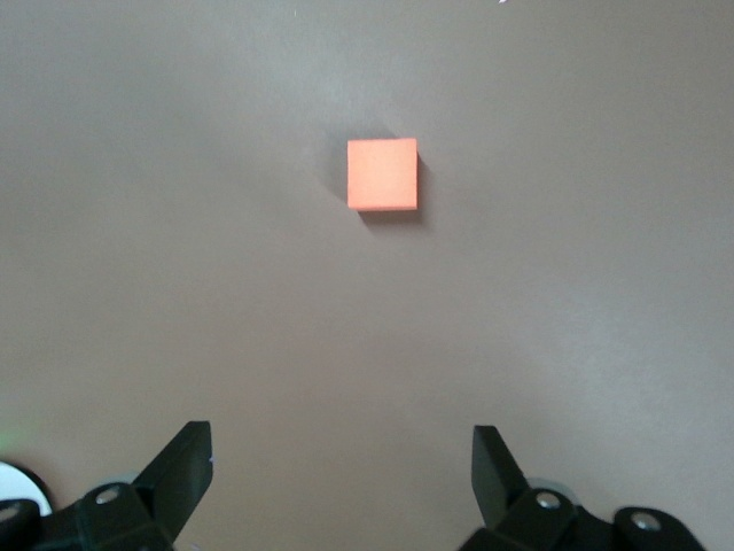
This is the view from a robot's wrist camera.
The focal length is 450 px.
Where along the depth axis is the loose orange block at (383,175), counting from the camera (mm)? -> 399 mm
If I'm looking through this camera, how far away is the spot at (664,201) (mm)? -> 431 mm
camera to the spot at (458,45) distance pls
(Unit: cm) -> 43.7 cm
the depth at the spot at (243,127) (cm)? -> 46.8 cm
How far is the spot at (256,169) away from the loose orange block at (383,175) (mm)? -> 152 mm
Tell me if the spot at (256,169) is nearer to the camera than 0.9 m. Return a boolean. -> True
